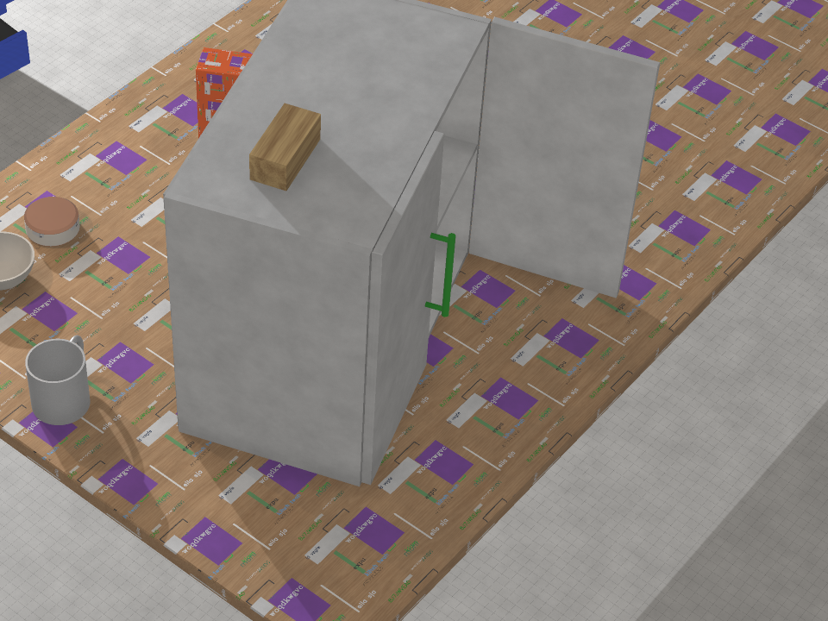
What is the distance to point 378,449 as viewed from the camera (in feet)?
9.05

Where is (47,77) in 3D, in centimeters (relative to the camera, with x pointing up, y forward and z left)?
(51.4, 430.4, 80.7)

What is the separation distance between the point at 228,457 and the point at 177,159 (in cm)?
63.6

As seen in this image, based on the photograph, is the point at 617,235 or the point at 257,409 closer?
the point at 257,409

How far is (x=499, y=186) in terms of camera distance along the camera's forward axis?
2981 mm

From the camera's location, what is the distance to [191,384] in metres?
2.74

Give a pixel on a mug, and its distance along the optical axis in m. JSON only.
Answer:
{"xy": [58, 380], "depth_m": 2.881}

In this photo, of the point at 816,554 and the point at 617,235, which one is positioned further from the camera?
the point at 816,554

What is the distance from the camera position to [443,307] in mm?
2787

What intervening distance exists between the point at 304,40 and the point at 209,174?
30.1 cm

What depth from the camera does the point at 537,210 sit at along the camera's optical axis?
117.52 inches

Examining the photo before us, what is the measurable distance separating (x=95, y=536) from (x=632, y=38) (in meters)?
1.31

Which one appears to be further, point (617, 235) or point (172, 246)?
point (617, 235)

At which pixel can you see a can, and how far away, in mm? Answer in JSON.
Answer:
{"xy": [52, 221], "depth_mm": 3065}

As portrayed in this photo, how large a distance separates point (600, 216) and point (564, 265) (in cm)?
13.0

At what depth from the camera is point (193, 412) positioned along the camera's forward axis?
2.79 metres

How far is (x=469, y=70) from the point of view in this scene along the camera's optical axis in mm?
2834

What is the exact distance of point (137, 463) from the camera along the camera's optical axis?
2789 mm

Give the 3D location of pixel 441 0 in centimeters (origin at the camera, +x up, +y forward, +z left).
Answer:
(56.3, 354.9, -4.9)
